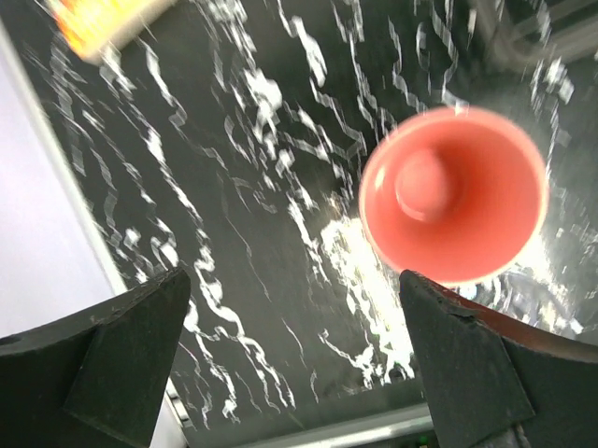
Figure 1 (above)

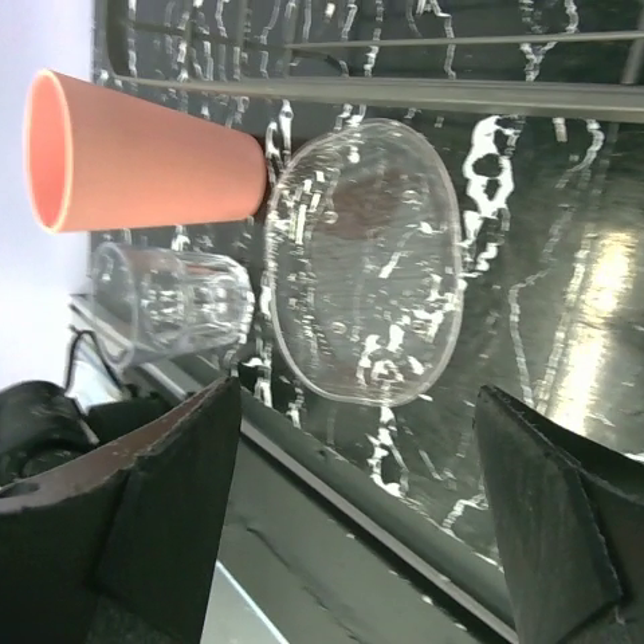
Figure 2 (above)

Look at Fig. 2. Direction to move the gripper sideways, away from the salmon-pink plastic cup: right.
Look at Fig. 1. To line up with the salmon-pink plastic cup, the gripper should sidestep right.
